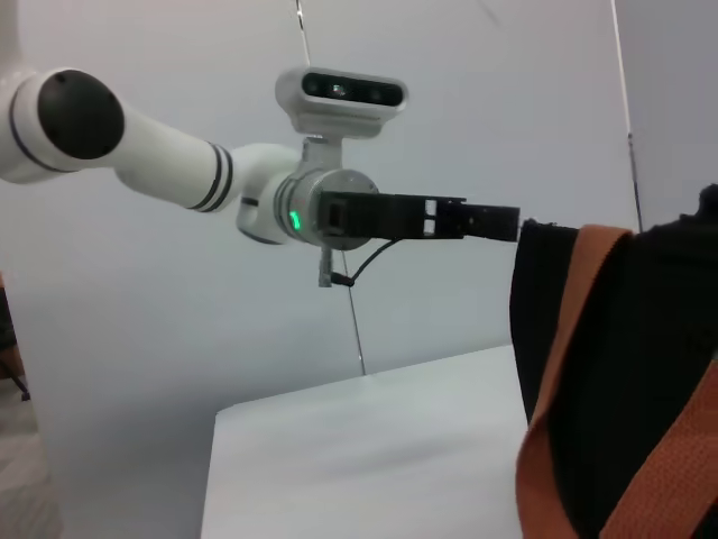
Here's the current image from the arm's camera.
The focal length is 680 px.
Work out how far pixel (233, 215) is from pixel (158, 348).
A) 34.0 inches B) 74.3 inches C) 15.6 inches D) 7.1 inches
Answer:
D) 7.1 inches
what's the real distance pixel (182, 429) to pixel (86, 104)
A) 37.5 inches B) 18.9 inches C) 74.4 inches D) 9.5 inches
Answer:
B) 18.9 inches
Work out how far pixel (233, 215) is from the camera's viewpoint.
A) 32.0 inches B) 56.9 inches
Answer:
A) 32.0 inches
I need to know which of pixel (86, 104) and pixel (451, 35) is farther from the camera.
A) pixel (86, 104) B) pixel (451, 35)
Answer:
B) pixel (451, 35)
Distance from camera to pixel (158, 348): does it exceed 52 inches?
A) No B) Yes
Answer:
A) No
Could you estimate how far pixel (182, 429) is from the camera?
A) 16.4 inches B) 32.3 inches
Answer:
B) 32.3 inches
